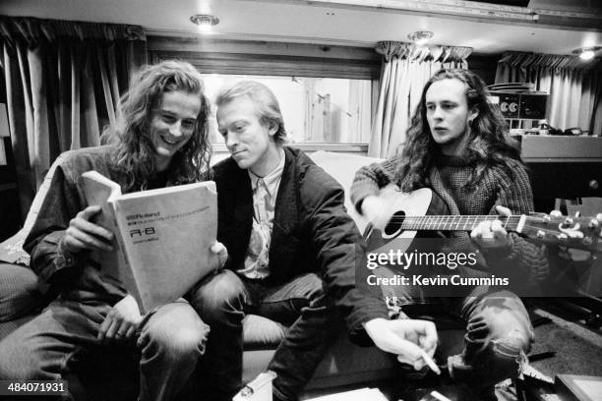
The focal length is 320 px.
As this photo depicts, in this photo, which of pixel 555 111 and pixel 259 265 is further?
pixel 555 111

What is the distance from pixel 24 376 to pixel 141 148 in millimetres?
683

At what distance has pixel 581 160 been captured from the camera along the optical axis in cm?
193

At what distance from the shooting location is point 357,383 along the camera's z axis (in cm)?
117

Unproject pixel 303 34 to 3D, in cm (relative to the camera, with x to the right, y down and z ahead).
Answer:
(2, -119, 229)

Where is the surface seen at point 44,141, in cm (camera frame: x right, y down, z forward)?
(-165, -38, 206)

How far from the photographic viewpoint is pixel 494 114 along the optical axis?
4.42ft

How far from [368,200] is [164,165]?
835mm

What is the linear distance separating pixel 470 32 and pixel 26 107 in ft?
9.78

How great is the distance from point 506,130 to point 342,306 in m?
1.06

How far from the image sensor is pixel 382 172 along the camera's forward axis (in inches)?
59.6

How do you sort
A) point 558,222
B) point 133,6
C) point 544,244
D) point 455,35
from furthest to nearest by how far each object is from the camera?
point 455,35
point 133,6
point 544,244
point 558,222

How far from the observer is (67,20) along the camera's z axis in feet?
6.54

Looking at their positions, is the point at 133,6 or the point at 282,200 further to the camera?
the point at 133,6

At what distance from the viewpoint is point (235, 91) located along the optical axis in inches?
44.7

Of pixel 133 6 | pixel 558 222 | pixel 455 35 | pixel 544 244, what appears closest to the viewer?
pixel 558 222

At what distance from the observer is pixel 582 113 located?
2.91 meters

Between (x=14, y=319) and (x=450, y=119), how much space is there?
167 centimetres

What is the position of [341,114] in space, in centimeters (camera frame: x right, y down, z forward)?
(48, -100, 373)

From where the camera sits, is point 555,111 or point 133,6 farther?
point 555,111

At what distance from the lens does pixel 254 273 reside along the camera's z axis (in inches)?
45.7

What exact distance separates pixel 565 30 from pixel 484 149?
5.28 ft

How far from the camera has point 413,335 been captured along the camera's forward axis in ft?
2.56
